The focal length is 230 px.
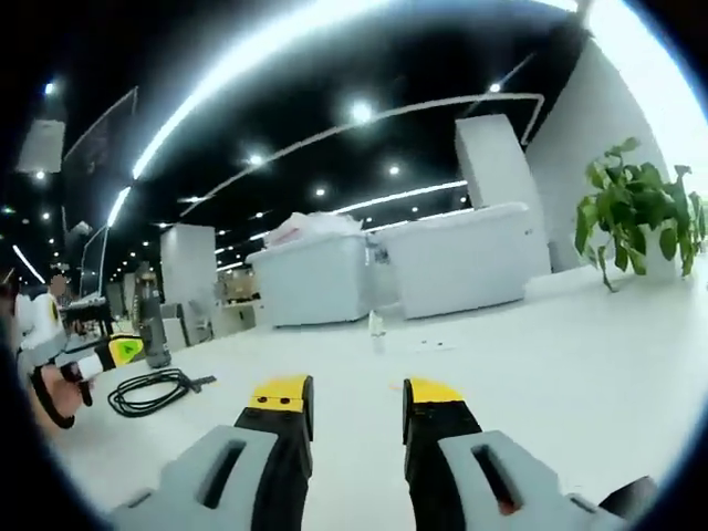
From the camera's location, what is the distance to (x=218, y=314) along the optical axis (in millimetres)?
3304

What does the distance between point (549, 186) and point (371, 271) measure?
3.778 metres

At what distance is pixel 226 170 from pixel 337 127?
79.16 inches

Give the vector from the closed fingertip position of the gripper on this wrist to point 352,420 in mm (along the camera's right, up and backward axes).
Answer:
(-23, -93, -61)

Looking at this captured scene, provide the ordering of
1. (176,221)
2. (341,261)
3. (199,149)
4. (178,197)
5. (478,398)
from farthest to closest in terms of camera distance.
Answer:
(176,221) > (178,197) > (199,149) > (341,261) > (478,398)

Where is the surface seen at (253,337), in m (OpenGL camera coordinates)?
(-0.350, -0.228, -0.655)

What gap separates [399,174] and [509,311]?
442.0 centimetres

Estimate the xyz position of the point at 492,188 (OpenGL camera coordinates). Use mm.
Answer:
(1497, 905, -2341)

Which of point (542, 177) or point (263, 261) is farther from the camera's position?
point (542, 177)

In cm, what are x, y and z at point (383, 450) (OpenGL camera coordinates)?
(1.4, -14.2, -13.8)

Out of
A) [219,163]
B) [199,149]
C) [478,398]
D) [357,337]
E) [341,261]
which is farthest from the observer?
[219,163]

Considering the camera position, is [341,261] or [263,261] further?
[263,261]

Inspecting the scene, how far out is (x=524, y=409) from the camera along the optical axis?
0.442ft

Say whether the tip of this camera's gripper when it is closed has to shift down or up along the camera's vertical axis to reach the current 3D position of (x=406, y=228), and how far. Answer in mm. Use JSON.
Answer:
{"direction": "up", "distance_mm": 146}

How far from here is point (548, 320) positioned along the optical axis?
1.030ft

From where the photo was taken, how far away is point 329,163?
375.1 centimetres

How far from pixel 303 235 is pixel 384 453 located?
66.4 centimetres

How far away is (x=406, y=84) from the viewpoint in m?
2.111

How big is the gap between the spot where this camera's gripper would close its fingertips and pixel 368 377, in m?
0.186

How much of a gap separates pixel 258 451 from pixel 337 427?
0.164 m

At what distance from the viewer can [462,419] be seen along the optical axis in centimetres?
6.6

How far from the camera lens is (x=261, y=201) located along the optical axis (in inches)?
178.06

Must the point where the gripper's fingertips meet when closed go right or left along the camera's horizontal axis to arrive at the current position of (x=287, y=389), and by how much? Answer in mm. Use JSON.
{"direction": "left", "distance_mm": 45}

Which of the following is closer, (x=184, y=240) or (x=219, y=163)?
(x=219, y=163)

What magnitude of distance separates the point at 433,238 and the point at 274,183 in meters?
4.179

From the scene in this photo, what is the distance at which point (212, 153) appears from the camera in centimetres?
257.2

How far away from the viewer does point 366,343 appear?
0.461m
